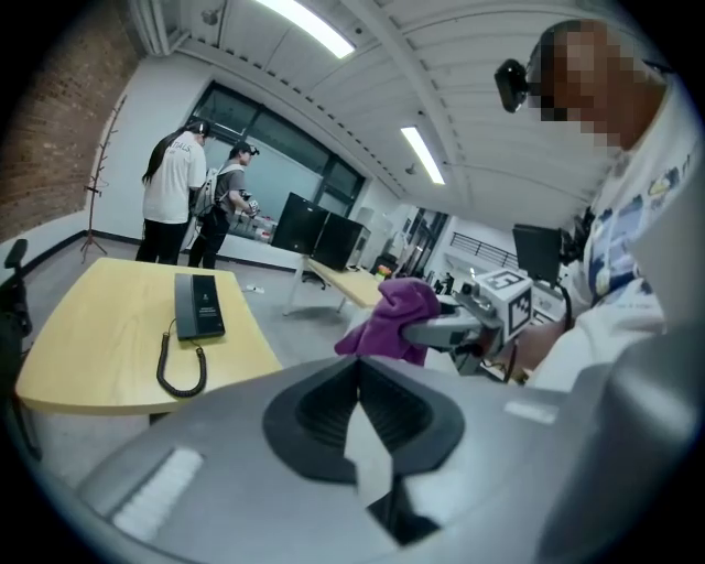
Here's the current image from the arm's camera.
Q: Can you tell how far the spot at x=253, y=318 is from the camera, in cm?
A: 46.3
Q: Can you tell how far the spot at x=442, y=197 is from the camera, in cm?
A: 313.5
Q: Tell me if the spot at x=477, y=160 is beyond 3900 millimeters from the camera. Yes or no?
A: no
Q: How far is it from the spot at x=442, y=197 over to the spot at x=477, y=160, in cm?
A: 156.4
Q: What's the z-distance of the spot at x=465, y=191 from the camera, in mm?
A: 2260
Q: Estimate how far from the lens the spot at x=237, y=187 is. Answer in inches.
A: 47.1
